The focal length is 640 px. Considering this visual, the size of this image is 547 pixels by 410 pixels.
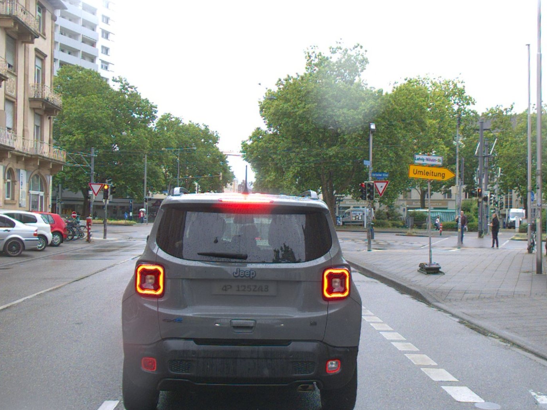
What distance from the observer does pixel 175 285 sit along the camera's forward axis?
14.2ft

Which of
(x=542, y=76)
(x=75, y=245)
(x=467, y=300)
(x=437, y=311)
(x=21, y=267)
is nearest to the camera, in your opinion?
(x=437, y=311)

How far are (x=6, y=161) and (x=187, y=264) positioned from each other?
118 ft

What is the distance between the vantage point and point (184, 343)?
426 cm

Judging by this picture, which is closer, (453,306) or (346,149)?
(453,306)

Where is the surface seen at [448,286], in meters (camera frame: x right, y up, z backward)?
(3.66, -1.63, -13.23)

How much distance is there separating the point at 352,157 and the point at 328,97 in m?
7.14

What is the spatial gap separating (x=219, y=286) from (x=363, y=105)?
67390 mm

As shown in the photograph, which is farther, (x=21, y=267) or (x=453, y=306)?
(x=21, y=267)

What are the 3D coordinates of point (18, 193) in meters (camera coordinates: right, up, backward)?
(-15.60, 0.66, -39.18)

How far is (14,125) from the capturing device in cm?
3875

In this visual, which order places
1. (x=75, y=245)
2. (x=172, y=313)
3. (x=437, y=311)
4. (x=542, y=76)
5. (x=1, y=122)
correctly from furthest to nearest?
(x=1, y=122) > (x=75, y=245) > (x=542, y=76) > (x=437, y=311) > (x=172, y=313)

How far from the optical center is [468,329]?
9.10 m

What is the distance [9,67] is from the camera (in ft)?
127

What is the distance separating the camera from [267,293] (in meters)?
4.38

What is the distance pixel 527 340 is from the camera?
8096 millimetres

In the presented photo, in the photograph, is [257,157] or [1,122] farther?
[257,157]

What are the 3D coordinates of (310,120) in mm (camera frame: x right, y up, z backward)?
(4170, 8972, -70657)

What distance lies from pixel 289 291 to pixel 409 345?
12.7 ft

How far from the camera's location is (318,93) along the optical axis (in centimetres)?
7304

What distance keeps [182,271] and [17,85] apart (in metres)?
38.4

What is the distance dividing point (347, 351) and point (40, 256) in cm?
2076

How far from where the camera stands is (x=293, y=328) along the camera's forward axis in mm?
4333
